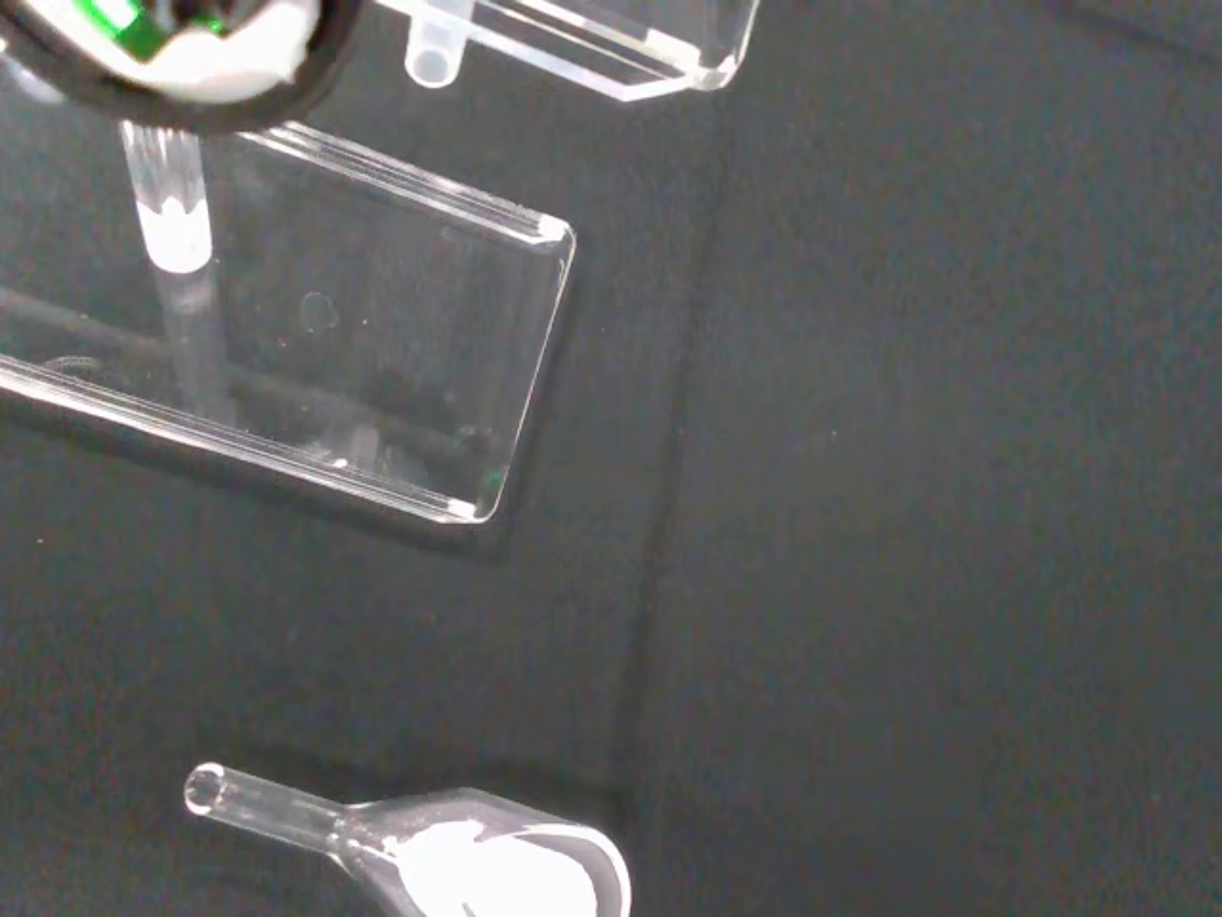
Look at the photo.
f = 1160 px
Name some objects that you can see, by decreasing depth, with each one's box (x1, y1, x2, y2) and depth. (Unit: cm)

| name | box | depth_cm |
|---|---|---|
| clear plastic tray | [0, 92, 575, 523] | 32.2 |
| clear glass funnel | [185, 764, 630, 917] | 27.4 |

